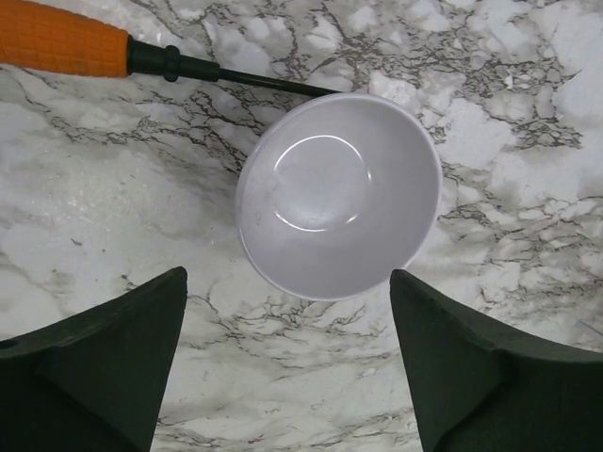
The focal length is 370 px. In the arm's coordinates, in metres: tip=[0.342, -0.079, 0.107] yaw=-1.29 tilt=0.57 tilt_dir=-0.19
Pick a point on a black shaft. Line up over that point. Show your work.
Black shaft: pixel (268, 82)
Spot straight below the gripper: (258, 221)
Offset right in the image ~ 0.011 m
Offset up in the image ~ 0.074 m
Image right, in the arm's axes = (cos(yaw), sin(yaw)) = (cos(-1.29), sin(-1.29)) = (0.277, -0.961)
Image up, in the arm's axes = (-sin(yaw), cos(yaw)) = (0.961, 0.277)
Move = offset right * image right + offset up * image up = 0.011 * (0.277, -0.961) + 0.074 * (0.961, 0.277) = (0.074, 0.010) m
Target = tip + move = (0.342, -0.079) + (0.074, 0.010) = (0.416, -0.069) m
Length of the move = sqrt(0.074**2 + 0.010**2) = 0.075 m
Lined up before the move (within 0.02 m)? 0.075 >= 0.02, so no
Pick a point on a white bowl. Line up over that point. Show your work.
White bowl: pixel (338, 193)
Spot straight below the gripper: (258, 221)
Offset right in the image ~ 0.054 m
Offset up in the image ~ 0.008 m
Image right, in the arm's axes = (cos(yaw), sin(yaw)) = (cos(-1.29), sin(-1.29)) = (0.277, -0.961)
Image up, in the arm's axes = (-sin(yaw), cos(yaw)) = (0.961, 0.277)
Move = offset right * image right + offset up * image up = 0.054 * (0.277, -0.961) + 0.008 * (0.961, 0.277) = (0.023, -0.050) m
Target = tip + move = (0.342, -0.079) + (0.023, -0.050) = (0.365, -0.129) m
Length of the move = sqrt(0.023**2 + (-0.050)**2) = 0.055 m
Lined up before the move (within 0.02 m)? 0.055 >= 0.02, so no
